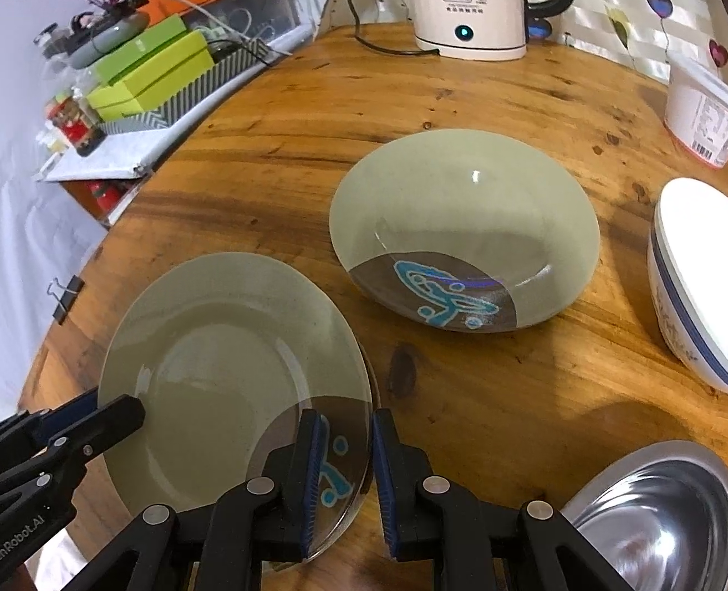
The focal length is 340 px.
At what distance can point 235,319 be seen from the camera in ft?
0.502

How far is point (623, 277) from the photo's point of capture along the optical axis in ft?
0.510

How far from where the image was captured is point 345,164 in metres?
0.239

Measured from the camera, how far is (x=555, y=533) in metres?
0.052

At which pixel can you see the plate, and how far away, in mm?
[232, 376], 148 mm

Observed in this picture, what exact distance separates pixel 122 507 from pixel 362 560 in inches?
5.91

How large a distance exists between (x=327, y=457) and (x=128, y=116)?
0.594 meters

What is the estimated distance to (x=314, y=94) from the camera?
12.37 inches

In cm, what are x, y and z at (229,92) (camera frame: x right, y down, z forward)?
(-20.0, -32.4, 43.4)

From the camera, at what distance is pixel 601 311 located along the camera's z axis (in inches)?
5.86

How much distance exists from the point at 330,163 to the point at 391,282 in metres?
0.131

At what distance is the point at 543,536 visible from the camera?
0.170 feet

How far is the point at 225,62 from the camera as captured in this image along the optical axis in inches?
15.75

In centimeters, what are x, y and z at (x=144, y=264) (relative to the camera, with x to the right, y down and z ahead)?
(-17.7, -3.0, 23.5)

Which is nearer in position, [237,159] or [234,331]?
[234,331]

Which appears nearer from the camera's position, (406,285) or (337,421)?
(337,421)

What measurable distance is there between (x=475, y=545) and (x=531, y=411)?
0.320 ft

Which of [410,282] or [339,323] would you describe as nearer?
[339,323]
